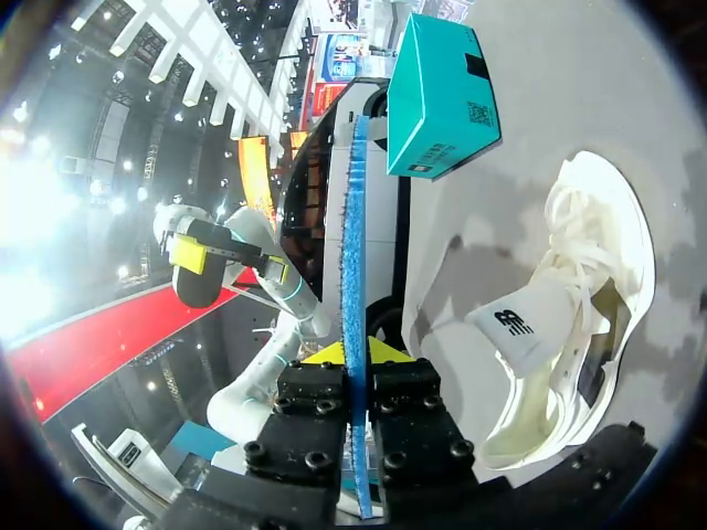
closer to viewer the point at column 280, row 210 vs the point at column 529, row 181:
The point at column 529, row 181
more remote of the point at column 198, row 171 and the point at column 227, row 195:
The point at column 227, row 195
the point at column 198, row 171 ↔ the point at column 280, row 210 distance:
12.1ft
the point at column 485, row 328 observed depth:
0.4ft
